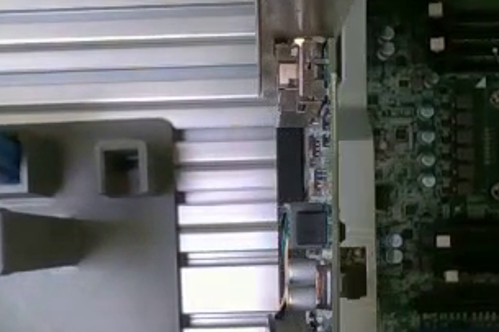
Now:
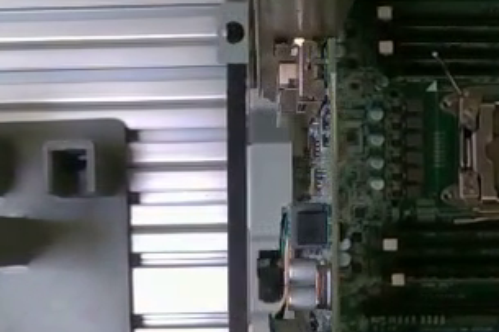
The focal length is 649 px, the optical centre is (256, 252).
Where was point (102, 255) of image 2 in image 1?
[150, 255]
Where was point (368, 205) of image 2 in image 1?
[419, 202]
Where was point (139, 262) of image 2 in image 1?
[187, 261]
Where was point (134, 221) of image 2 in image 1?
[182, 221]
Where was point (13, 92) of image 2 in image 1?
[60, 92]
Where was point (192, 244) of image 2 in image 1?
[239, 243]
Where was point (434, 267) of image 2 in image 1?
[486, 263]
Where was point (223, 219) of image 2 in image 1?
[271, 218]
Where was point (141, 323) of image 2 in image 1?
[190, 322]
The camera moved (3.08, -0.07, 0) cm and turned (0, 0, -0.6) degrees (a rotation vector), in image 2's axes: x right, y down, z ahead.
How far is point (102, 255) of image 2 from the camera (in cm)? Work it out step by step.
In image 1: (150, 255)
Lens distortion: small
Without the rotation = (150, 255) rotated by (0, 0, 0.6) degrees = (150, 254)
Shift in x = 150 - 102 = 48 px
Pixels from centre = 150 - 256 = -106 px
Depth = (focal length · move right - pixels from centre · move ahead) / shift = (649 · 3.08 - (-106) · 0) / 48 = (1998.92 - 0) / 48 = 1998.92 / 48 = 41.6 cm
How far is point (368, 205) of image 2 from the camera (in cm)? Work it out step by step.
In image 1: (419, 202)
Lens distortion: small
Without the rotation = (419, 202) rotated by (0, 0, 0.6) degrees = (420, 204)
Shift in x = 420 - 368 = 52 px
Pixels from centre = 420 - 256 = 164 px
Depth = (focal length · move right - pixels from centre · move ahead) / shift = (649 · 3.08 - 164 · 0) / 52 = (1998.92 - 0) / 52 = 1998.92 / 52 = 38.4 cm
